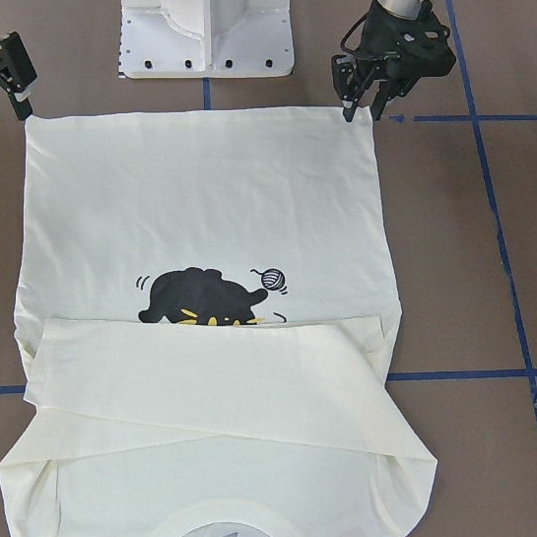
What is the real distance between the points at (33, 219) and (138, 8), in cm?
39.3
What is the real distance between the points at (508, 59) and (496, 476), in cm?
65.6
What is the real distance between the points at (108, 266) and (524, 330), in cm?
54.7
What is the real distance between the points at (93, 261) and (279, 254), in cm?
24.4
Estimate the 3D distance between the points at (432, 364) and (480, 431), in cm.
9.8
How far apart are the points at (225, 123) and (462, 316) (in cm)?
43.3
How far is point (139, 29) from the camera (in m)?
1.05
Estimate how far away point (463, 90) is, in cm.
105.2
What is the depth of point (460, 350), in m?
0.87
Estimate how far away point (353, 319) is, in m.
0.87
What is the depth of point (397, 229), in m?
0.94
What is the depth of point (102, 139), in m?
0.97
